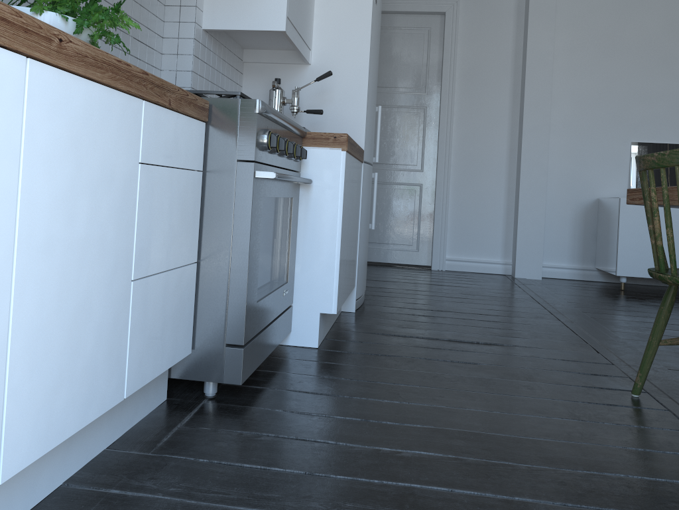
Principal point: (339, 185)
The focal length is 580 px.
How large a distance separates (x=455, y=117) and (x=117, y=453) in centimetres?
446

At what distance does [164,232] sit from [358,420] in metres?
0.75

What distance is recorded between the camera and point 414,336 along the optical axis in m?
2.67

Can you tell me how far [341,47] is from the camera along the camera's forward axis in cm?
319

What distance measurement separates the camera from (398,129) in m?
5.44

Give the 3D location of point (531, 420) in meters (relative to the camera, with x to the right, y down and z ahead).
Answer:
(0.56, 0.69, 1.71)

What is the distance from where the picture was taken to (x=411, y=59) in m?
5.44

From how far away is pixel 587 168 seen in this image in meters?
5.17

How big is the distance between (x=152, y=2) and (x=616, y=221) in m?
3.88

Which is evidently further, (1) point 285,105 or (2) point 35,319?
(1) point 285,105

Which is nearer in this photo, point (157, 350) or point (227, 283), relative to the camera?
point (157, 350)

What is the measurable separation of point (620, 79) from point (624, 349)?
3259 mm

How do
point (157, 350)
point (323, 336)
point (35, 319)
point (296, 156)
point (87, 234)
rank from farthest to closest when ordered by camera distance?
point (323, 336), point (296, 156), point (157, 350), point (87, 234), point (35, 319)

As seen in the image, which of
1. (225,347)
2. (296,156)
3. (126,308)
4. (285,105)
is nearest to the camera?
(126,308)

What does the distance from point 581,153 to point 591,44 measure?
0.97 metres

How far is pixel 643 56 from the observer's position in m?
5.14

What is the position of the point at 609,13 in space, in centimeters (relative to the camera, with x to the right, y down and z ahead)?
(240, -152, 518)

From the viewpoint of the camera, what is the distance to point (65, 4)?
4.04ft

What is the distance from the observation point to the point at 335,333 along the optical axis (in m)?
2.65

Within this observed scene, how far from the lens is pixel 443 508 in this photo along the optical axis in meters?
1.19

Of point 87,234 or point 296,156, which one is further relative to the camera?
point 296,156

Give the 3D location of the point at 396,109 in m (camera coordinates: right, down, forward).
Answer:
(0.53, -0.70, 5.46)

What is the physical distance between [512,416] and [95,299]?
124 centimetres
